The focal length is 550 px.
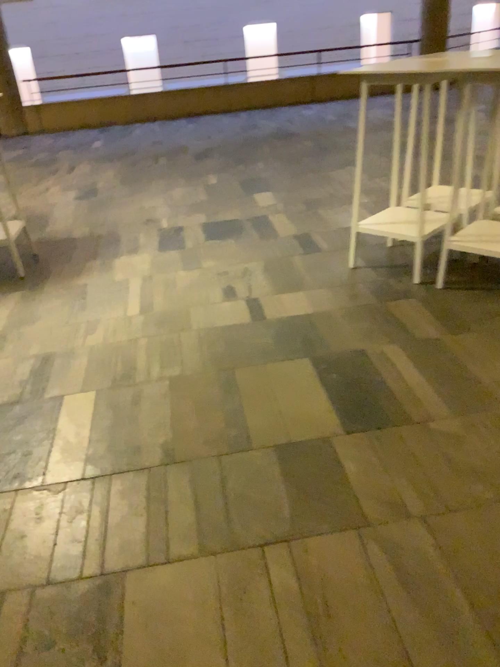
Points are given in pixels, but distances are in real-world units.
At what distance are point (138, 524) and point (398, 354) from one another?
1.45 m

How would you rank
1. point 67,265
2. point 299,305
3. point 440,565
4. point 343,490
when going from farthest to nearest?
point 67,265 → point 299,305 → point 343,490 → point 440,565

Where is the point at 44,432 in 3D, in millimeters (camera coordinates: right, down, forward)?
(-873, 453, 2365)

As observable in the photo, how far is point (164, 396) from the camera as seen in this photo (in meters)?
2.53

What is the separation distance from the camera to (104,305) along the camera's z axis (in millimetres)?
3455

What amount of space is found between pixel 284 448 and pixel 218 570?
0.58 m

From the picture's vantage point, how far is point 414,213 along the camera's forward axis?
360cm

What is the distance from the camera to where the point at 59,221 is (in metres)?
4.97

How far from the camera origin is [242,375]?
8.58 feet

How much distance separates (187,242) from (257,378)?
79.2 inches

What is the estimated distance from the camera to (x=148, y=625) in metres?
1.55

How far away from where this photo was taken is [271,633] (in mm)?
1496

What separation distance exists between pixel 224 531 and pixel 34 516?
0.69 meters

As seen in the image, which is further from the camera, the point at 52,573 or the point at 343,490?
the point at 343,490

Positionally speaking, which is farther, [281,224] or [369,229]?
[281,224]

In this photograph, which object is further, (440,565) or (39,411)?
(39,411)

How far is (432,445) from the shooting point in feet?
6.85

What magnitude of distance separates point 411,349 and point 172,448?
1.25 metres

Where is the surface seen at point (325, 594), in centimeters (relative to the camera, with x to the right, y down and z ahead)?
(22, 76, 158)

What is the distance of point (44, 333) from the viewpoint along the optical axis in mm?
3174

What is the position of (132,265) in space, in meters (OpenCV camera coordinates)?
(-0.83, -0.43, 3.98)

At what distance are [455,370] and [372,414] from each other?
504 mm

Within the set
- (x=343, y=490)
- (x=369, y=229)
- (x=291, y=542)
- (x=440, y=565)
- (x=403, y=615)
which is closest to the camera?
(x=403, y=615)
